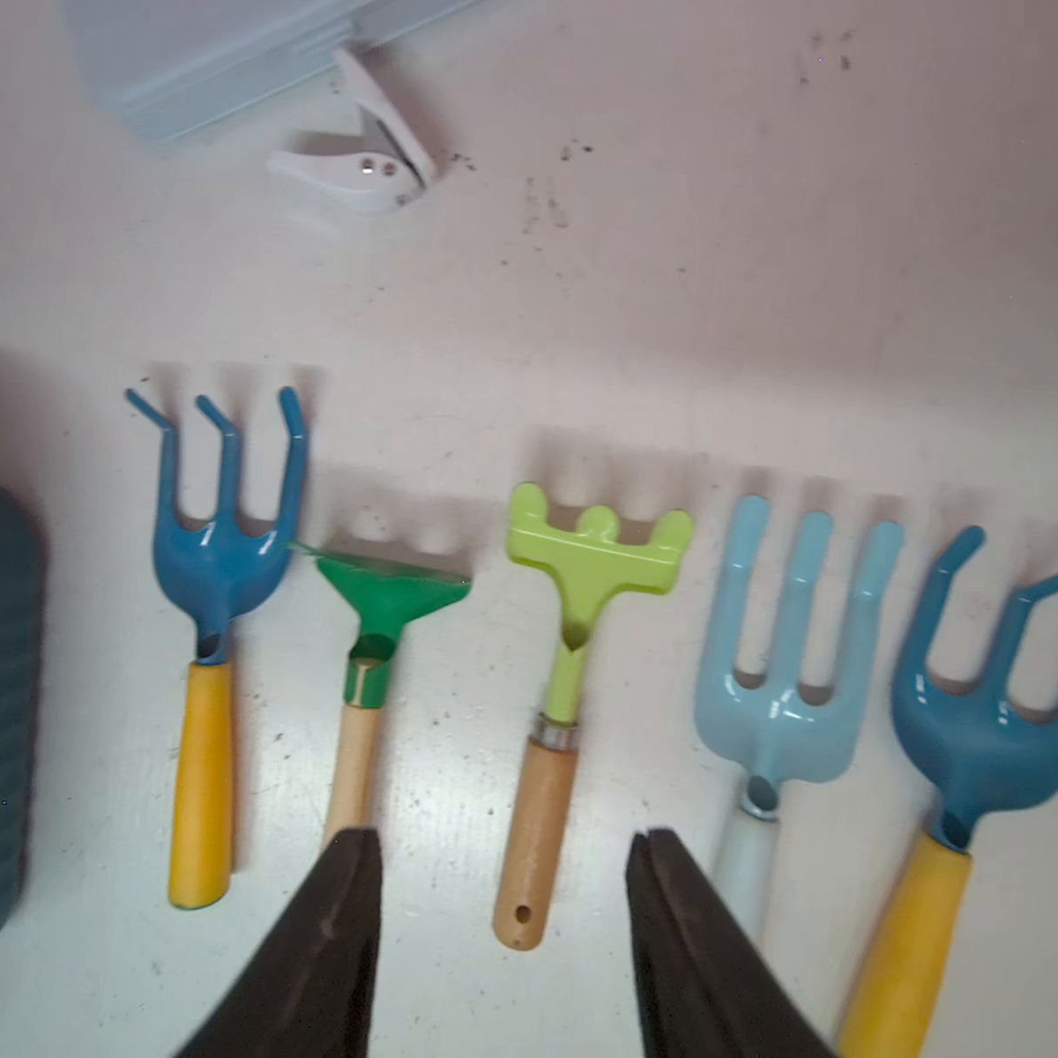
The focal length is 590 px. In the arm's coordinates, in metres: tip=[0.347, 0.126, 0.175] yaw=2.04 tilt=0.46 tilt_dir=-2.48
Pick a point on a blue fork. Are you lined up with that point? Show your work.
Blue fork: at (219, 567)
Going straight down, the gripper lands at: (555, 651)
Error right in the image ≈ -0.152 m
Error up in the image ≈ 0.030 m
Image right, in the arm's axes = (cos(yaw), sin(yaw)) = (cos(2.04), sin(2.04)) = (-0.452, 0.892)
Image up, in the arm's axes = (-sin(yaw), cos(yaw)) = (-0.892, -0.452)
Move = error right * image right + error up * image up = -0.152 * (-0.452, 0.892) + 0.030 * (-0.892, -0.452) = (0.042, -0.149) m
Target = tip + move = (0.347, 0.126) + (0.042, -0.149) = (0.389, -0.023) m
Length of the move = sqrt(0.042^2 + (-0.149)^2) = 0.155 m
Lined up (within 0.02 m)? 0.155 >= 0.02, so no
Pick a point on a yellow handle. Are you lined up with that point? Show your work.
Yellow handle: at (890, 989)
Going straight down, the gripper lands at: (555, 651)
Error right in the image ≈ 0.133 m
Error up in the image ≈ -0.120 m
Image right, in the arm's axes = (cos(yaw), sin(yaw)) = (cos(2.04), sin(2.04)) = (-0.452, 0.892)
Image up, in the arm's axes = (-sin(yaw), cos(yaw)) = (-0.892, -0.452)
Move = error right * image right + error up * image up = 0.133 * (-0.452, 0.892) + (-0.120) * (-0.892, -0.452) = (0.047, 0.173) m
Target = tip + move = (0.347, 0.126) + (0.047, 0.173) = (0.394, 0.299) m
Length of the move = sqrt(0.047^2 + 0.173^2) = 0.179 m
Lined up (within 0.02 m)? 0.179 >= 0.02, so no
